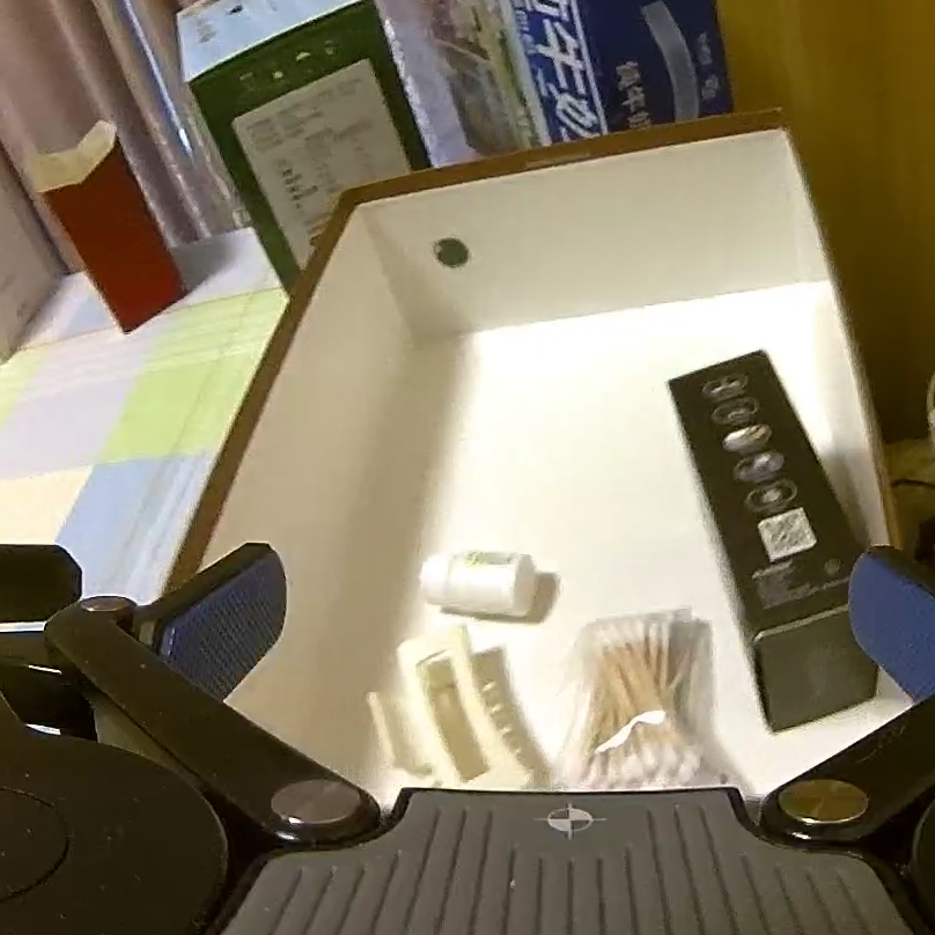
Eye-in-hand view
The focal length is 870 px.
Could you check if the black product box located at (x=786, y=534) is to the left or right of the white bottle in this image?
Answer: right
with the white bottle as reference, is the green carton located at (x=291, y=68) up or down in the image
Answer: up
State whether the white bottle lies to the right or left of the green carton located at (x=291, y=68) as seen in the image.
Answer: right
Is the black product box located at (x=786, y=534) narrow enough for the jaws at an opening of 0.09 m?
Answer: Yes.
